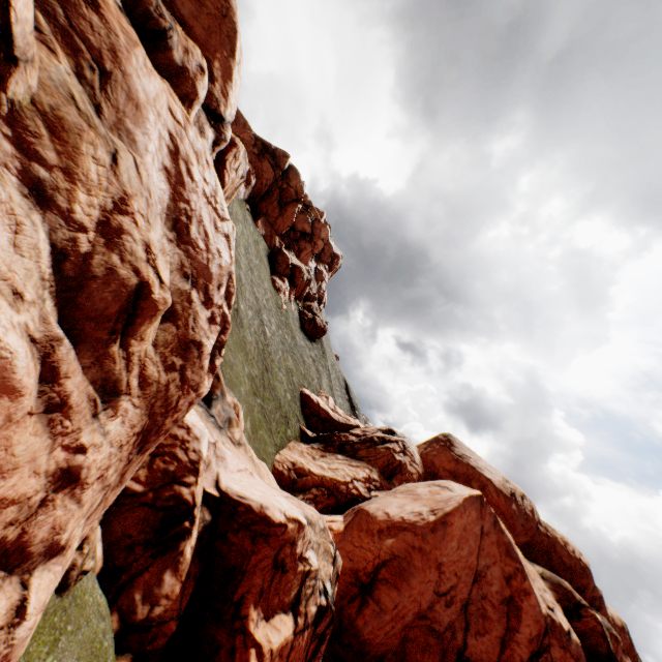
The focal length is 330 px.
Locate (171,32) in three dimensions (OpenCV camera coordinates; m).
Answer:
(-2.10, -3.92, 4.35)

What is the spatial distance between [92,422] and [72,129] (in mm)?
2541

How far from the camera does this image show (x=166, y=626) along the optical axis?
726 centimetres

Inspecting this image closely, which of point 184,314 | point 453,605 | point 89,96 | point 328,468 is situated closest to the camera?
point 89,96

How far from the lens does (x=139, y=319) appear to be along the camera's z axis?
11.1 ft

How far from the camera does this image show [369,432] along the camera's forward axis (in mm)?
38094

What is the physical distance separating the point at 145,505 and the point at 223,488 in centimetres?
280

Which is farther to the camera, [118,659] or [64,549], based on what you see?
[118,659]

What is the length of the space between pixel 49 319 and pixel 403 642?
24.2 m

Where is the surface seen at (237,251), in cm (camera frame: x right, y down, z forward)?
(-1071, -905, 3788)

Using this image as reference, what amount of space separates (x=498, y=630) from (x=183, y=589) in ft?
78.3

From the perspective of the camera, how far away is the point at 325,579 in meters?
12.6

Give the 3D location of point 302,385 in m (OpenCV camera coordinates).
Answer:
(-4.14, 7.90, 48.12)

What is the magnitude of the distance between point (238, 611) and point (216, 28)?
45.3 ft

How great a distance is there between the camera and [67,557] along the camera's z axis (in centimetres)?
338

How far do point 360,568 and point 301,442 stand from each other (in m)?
20.6

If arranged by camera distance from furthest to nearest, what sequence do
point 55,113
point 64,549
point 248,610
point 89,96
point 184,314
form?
point 248,610, point 184,314, point 64,549, point 89,96, point 55,113

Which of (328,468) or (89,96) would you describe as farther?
(328,468)

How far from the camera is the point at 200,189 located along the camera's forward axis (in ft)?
14.9

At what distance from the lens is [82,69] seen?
115 inches

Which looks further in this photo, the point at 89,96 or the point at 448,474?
the point at 448,474

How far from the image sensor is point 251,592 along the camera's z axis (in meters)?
9.05

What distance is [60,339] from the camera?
2641 mm
